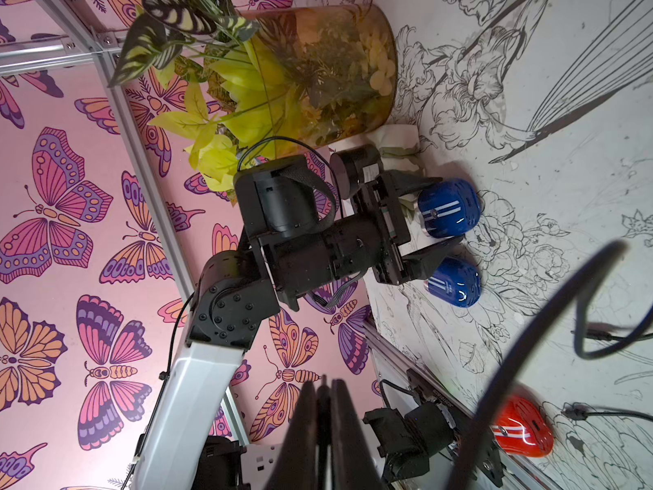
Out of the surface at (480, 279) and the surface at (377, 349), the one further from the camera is the surface at (377, 349).
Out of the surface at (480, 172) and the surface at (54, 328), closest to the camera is the surface at (480, 172).
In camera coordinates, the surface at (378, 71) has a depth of 32.4 cm.
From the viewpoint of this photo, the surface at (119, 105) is 54.6 cm away.
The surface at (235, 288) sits 23.4 cm from the camera.
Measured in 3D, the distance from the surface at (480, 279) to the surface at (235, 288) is 26.4 cm.
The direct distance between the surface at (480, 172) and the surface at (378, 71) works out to 16.4 cm.
